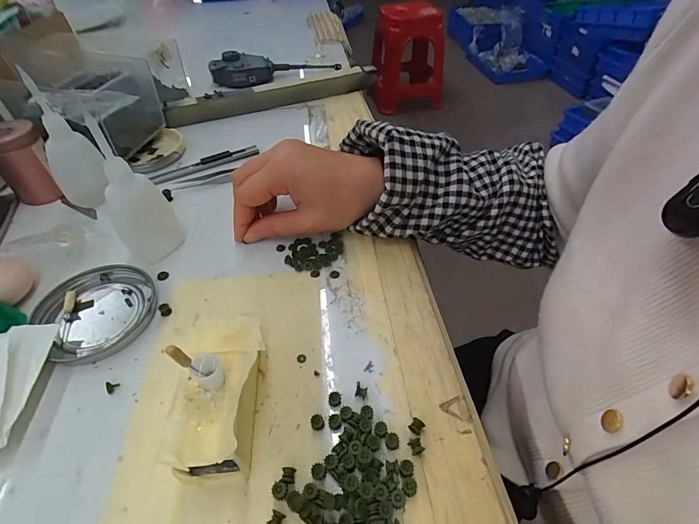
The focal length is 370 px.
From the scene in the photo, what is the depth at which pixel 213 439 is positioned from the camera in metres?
0.174

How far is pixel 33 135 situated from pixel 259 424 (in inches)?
12.83

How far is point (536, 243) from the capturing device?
347 mm

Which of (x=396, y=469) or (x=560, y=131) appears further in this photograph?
(x=560, y=131)

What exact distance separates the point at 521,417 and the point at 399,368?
0.399ft

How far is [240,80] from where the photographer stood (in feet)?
1.711

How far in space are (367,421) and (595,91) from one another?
237.8 cm

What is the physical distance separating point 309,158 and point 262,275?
9.6 cm

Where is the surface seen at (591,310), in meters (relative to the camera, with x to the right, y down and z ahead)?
(0.132, 0.026, 0.202)

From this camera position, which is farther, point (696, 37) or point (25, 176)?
point (25, 176)

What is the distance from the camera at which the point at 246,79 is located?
1.721 ft

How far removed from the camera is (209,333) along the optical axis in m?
0.213

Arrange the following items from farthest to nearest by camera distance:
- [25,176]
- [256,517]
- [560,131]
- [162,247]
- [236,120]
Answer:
[560,131]
[236,120]
[25,176]
[162,247]
[256,517]

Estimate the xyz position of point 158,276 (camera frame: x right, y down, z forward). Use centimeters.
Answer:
(-14.8, 1.1, 28.7)

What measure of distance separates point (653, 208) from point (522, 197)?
141 millimetres

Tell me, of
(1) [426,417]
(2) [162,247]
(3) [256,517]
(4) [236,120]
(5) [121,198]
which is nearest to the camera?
(3) [256,517]

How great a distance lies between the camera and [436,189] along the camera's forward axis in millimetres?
299

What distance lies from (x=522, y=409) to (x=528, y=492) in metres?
0.059

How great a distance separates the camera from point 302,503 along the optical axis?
0.583ft

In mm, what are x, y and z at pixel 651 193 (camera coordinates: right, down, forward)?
(153, -35, 189)

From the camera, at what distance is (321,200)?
10.80 inches

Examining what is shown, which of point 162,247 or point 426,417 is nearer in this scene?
point 426,417

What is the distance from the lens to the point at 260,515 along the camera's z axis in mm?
182
